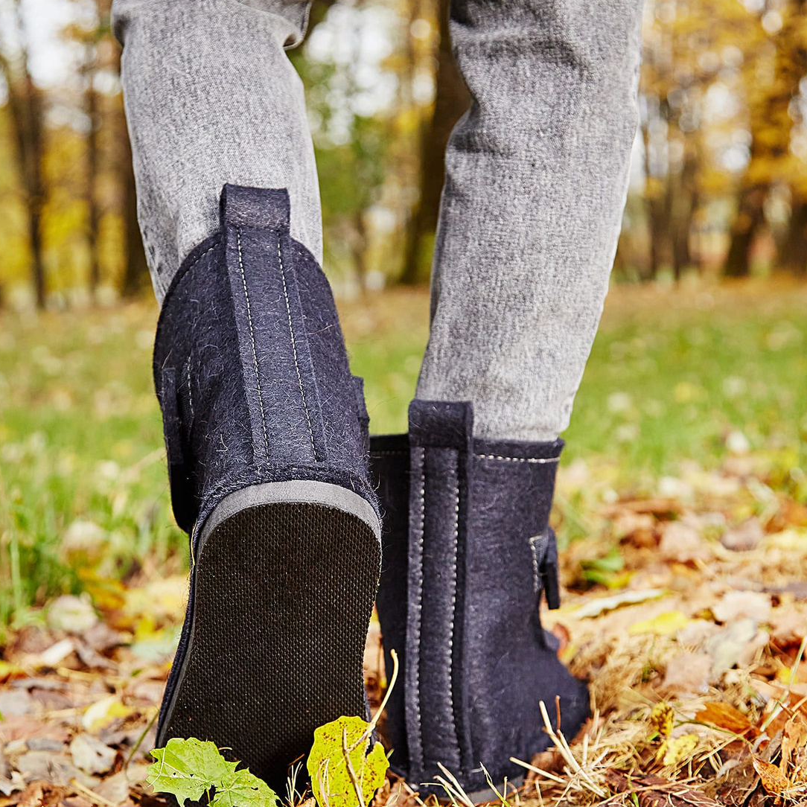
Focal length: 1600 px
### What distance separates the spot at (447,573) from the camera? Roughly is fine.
89 cm

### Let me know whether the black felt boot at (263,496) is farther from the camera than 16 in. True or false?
True

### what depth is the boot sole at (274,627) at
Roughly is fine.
80 cm

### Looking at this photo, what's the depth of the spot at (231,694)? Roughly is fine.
82 cm

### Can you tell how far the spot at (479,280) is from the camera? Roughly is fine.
90 cm

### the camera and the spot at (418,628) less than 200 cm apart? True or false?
True

